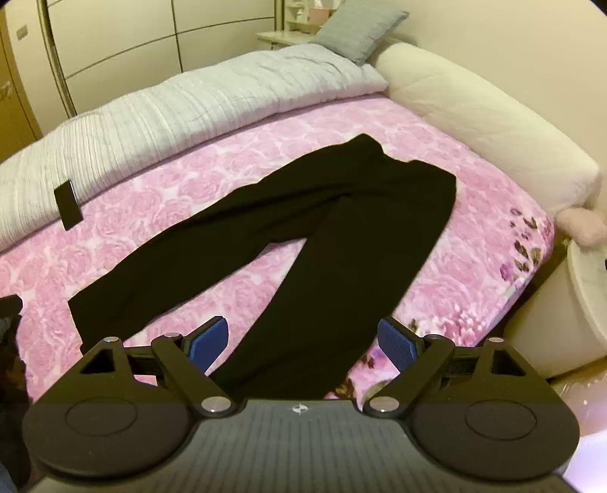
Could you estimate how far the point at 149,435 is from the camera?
4.3cm

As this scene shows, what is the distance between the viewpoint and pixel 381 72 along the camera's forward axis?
98.9 cm

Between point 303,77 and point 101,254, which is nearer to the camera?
point 101,254

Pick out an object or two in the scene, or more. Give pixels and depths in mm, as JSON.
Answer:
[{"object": "pink rose-print bed sheet", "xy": [151, 204], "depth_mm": 701}, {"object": "black phone", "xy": [68, 204], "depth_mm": 645}]

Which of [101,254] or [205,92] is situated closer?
[101,254]

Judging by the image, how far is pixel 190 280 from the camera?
570 millimetres

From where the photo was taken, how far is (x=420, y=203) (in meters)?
0.69

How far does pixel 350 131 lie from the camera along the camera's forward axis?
0.90 meters

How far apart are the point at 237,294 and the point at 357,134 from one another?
678 millimetres

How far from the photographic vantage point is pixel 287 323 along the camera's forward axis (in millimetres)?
514

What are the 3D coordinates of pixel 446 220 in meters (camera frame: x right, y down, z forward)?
(0.361, -0.107, 0.666)

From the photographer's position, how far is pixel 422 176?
0.74 meters

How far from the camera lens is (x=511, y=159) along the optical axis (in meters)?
0.74

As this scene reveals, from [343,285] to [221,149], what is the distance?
23.77 inches

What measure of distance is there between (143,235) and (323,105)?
2.710 ft

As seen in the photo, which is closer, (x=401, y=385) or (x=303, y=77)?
(x=401, y=385)

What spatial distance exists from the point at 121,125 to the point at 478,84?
1252 millimetres

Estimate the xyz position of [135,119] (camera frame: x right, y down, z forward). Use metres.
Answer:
(-0.576, -0.479, 0.735)
